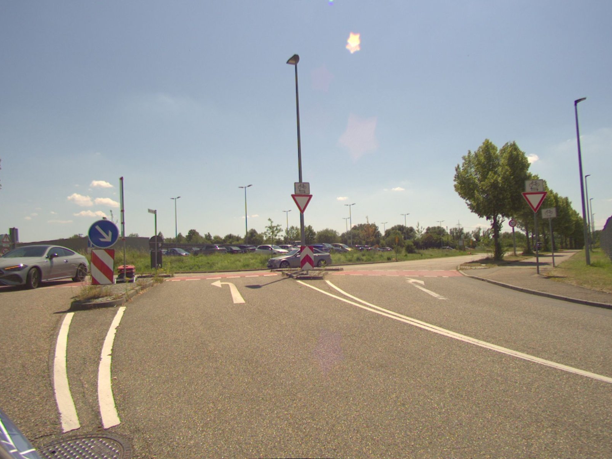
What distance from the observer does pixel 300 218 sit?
14158mm

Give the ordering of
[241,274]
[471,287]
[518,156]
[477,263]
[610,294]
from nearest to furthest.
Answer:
[610,294] → [471,287] → [518,156] → [241,274] → [477,263]

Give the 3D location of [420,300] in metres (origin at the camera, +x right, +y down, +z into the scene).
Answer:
(3.10, 1.88, 10.41)

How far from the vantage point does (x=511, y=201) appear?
21.9m

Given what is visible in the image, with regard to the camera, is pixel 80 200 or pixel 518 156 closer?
pixel 80 200

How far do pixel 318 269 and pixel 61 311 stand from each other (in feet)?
23.4

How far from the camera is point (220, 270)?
32.7 m

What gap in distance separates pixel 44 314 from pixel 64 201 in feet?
8.19

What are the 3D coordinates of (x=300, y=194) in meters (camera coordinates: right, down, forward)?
(-0.23, -1.25, 14.25)

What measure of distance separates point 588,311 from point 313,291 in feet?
22.1

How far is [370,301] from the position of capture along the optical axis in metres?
10.0

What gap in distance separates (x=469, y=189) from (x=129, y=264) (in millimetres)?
27033

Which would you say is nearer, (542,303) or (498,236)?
(542,303)

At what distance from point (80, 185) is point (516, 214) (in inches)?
892

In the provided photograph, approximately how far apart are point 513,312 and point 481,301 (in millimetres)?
1801

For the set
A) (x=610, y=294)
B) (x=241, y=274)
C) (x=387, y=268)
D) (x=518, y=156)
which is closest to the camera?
(x=610, y=294)

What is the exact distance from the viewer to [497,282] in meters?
16.4

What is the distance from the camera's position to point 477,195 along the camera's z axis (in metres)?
23.9

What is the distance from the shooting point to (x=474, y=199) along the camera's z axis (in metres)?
24.2

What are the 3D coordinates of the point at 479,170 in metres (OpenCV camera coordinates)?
(10.66, -3.54, 23.61)

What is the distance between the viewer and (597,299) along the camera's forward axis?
10006 millimetres

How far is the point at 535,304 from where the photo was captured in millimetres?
9871
